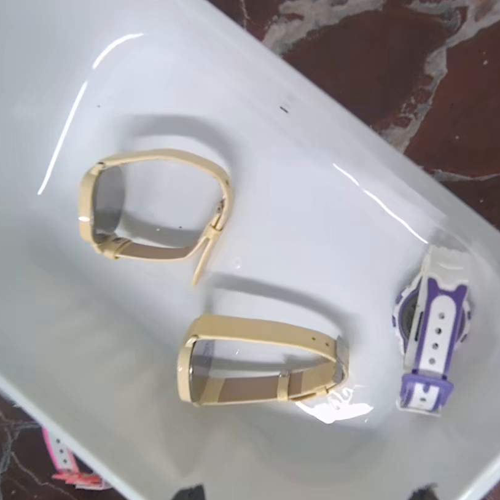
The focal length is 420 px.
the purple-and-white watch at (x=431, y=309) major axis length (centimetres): 6
